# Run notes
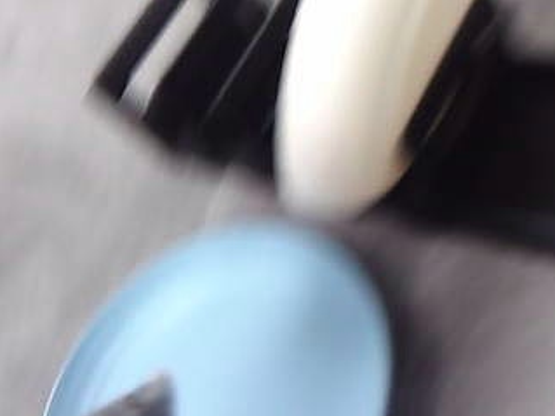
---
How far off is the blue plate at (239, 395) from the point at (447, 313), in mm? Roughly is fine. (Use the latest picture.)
117 millimetres
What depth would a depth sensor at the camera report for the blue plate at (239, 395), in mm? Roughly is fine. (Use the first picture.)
409 millimetres
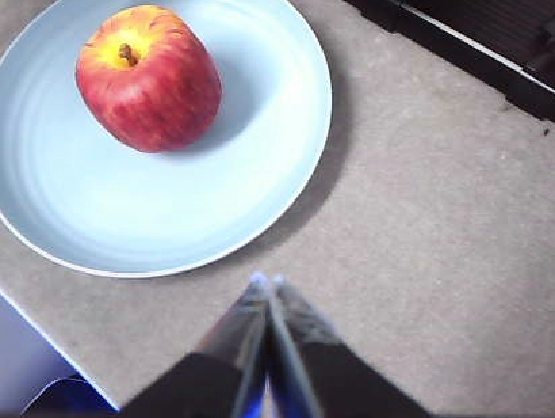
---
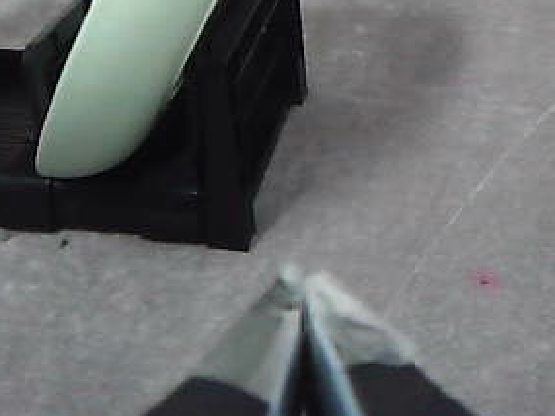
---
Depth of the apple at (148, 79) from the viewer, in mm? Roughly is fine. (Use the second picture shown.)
290 millimetres
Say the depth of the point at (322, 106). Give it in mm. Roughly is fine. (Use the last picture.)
412 millimetres
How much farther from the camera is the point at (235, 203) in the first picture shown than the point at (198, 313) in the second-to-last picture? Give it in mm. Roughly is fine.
176 millimetres
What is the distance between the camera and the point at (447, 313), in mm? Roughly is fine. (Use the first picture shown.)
378 millimetres
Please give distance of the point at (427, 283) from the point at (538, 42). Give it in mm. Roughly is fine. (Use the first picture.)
160 millimetres
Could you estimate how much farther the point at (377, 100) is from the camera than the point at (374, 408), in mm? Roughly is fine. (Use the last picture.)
322 millimetres
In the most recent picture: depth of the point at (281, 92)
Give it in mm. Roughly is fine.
391 millimetres
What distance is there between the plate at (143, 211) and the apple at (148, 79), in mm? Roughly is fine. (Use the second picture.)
79 millimetres
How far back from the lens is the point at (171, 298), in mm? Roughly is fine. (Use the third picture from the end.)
461 millimetres
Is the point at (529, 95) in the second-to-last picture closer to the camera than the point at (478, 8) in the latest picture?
Yes
